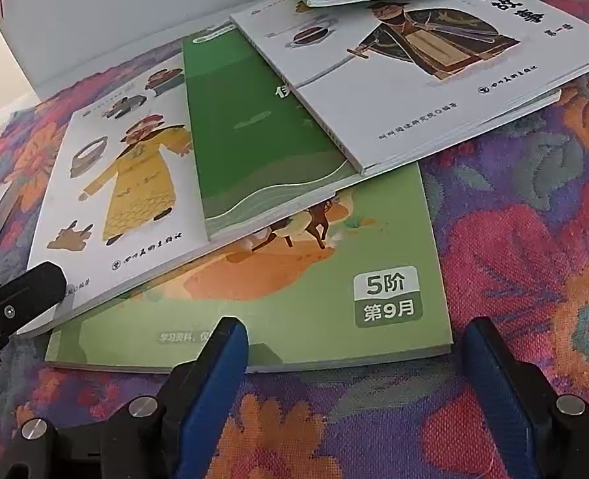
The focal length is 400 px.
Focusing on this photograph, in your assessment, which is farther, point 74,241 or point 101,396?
point 74,241

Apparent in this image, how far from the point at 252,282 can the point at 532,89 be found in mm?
146

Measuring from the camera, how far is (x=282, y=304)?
0.456 ft

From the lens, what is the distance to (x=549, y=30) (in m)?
0.164

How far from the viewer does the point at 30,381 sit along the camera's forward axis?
16.0 cm

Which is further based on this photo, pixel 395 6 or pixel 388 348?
pixel 395 6

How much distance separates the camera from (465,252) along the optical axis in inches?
5.17

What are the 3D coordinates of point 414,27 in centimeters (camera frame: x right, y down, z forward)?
(6.6, -12.3, 20.2)

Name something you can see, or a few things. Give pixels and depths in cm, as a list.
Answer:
- green book (250, 140): 19.2 cm
- yellow-robed figure book (120, 179): 21.6 cm

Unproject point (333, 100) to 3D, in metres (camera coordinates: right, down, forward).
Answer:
(0.018, -0.066, 0.183)

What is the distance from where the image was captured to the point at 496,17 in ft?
0.608

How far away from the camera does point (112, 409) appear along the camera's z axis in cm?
13.9

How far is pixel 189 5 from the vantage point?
43.1cm

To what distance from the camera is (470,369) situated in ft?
0.334

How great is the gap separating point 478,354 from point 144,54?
0.430 m

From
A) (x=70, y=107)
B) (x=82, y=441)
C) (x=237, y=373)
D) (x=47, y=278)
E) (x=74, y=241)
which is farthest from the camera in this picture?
(x=70, y=107)

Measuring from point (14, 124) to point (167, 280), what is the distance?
1.362ft

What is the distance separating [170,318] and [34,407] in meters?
0.091
